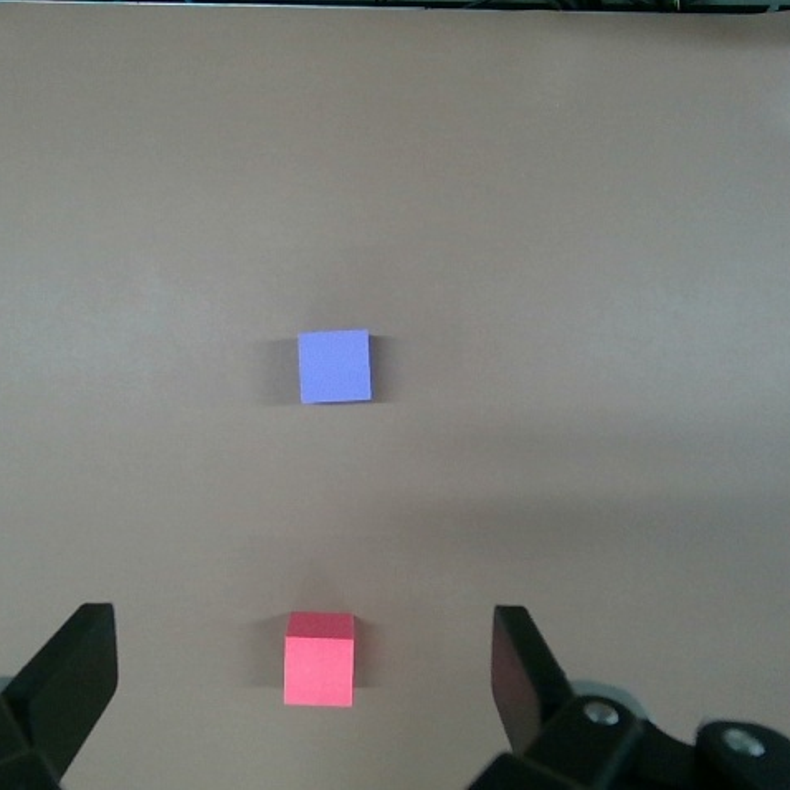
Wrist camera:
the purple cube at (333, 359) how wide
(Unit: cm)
Roughly 5.9 centimeters.
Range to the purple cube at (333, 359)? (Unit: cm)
Roughly 55.0 centimeters.
